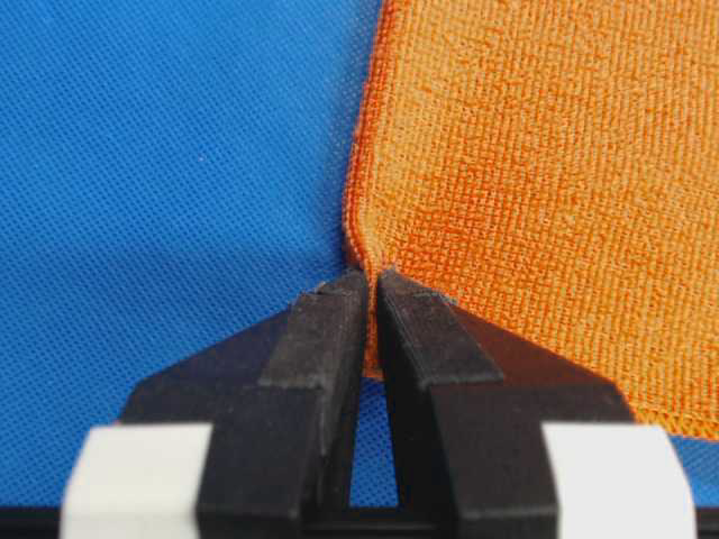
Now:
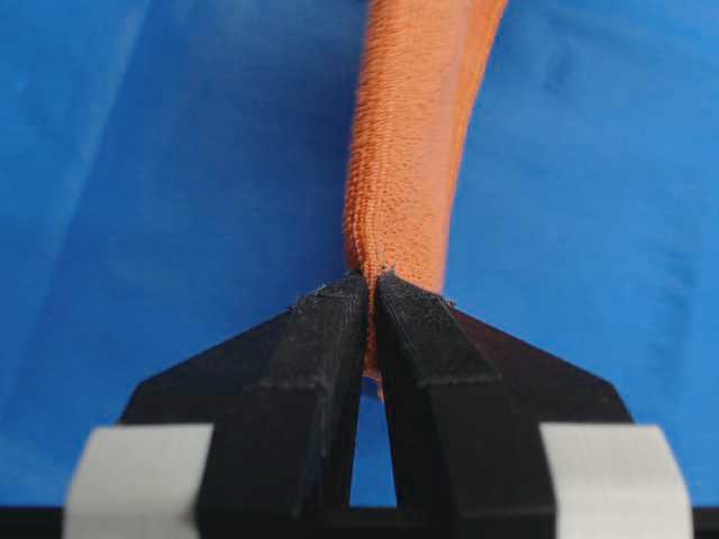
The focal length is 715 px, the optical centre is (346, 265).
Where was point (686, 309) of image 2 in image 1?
out of view
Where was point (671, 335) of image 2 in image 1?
out of view
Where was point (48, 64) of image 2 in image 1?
out of view
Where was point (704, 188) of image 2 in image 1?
out of view
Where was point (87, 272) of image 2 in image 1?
out of view
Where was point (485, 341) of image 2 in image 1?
on the gripper
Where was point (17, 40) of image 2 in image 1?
out of view
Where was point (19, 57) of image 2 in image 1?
out of view
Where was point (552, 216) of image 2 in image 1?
out of view
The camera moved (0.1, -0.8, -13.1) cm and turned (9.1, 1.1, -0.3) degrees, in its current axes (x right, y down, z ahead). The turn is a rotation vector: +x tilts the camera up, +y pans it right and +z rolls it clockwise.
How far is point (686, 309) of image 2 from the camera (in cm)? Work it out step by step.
In image 1: out of view, so can't triangulate
Depth by eye ≈ 30.0 cm
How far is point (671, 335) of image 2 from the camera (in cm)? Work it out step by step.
In image 1: out of view, so can't triangulate
Depth by eye ≈ 29.7 cm
